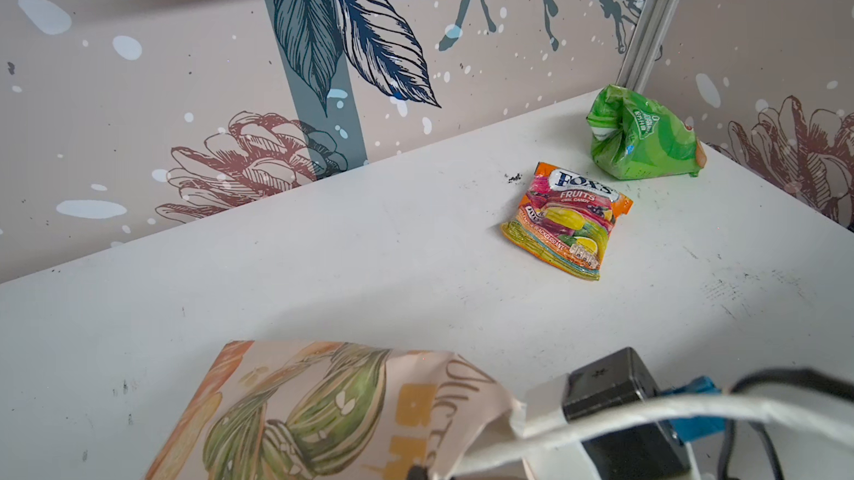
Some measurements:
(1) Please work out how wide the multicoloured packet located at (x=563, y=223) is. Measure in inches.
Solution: 4.6 in.
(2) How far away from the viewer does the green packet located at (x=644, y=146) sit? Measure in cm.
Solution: 50.6 cm.
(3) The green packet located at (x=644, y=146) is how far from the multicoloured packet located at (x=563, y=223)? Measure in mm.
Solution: 172 mm.
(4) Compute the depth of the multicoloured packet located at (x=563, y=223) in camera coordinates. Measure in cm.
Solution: 45.7 cm.
